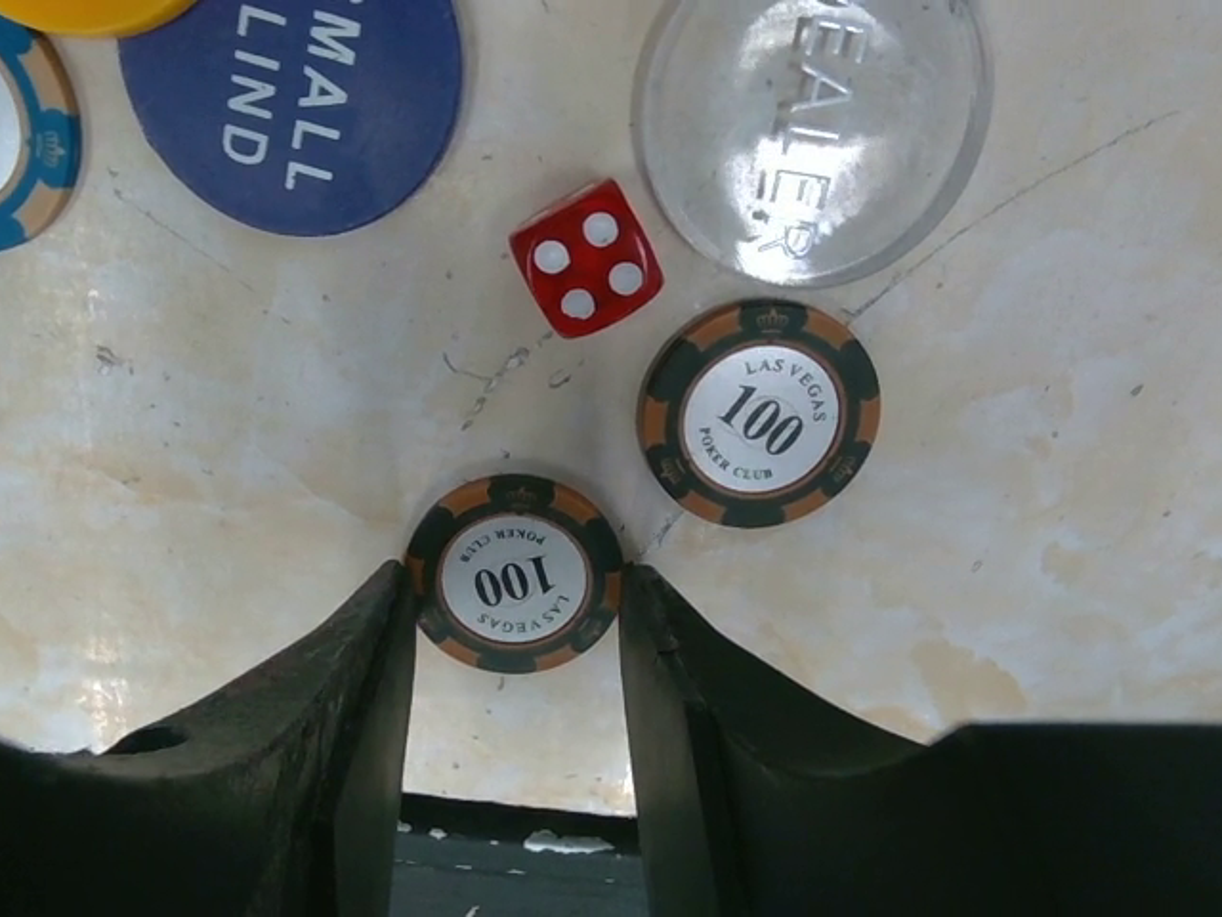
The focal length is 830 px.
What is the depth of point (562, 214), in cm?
11.1
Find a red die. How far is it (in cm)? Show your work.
Position in the image: (585, 256)
Opposite edges: (558, 205), (618, 320)
Span in pixels = sqrt((618 - 558)**2 + (320 - 205)**2) = 130 px
Physical span ~ 1.8 cm
Depth = focal length * physical span / span in pixels = 830 * 1.8 / 130 = 11.5 cm
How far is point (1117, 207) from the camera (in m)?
0.128
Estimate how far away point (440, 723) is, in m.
0.165
